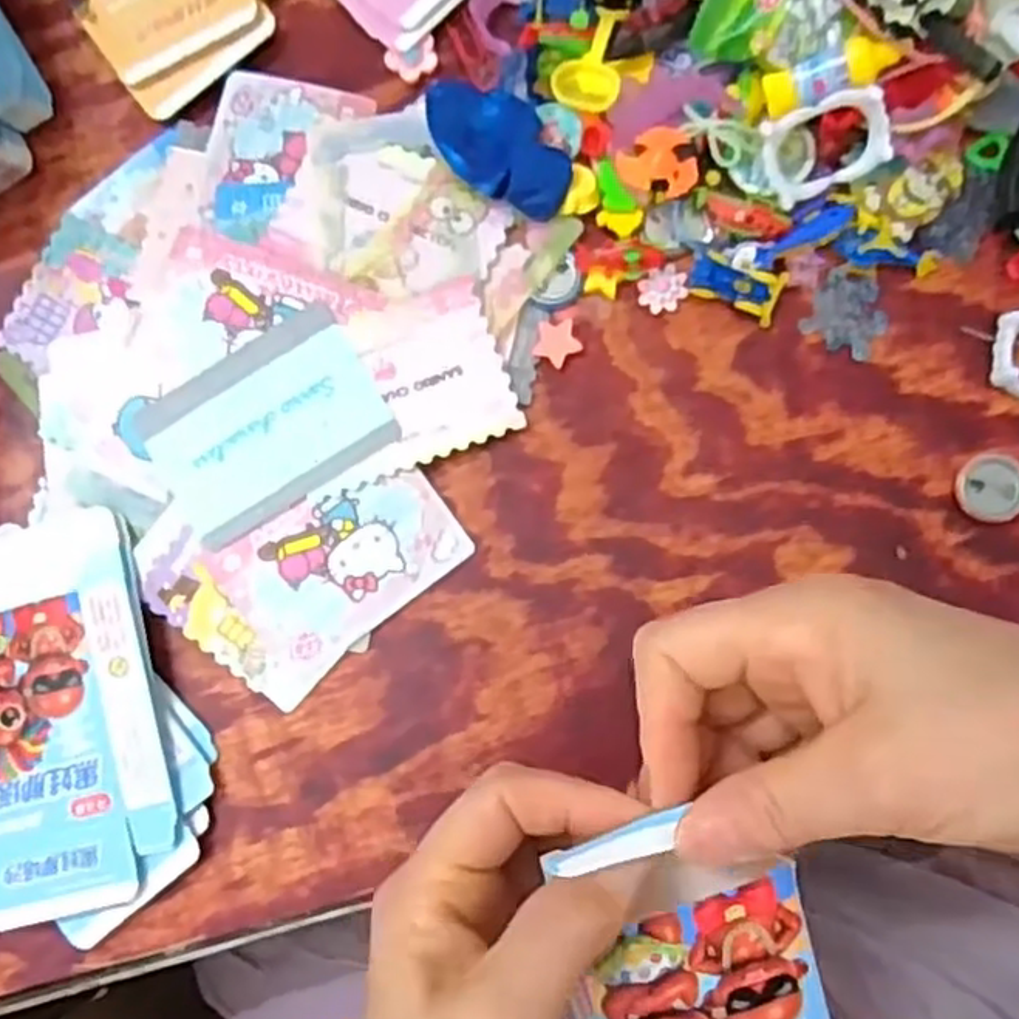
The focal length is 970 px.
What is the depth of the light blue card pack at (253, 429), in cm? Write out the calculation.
Opposite edges: (165, 488), (366, 367)
True span ≈ 9.1 cm
Span in the image = √((366 - 165)² + (488 - 367)²) = 235 px
Distance = focal length · true span / span in the image = 970 · 9.1 / 235 = 37.6 cm
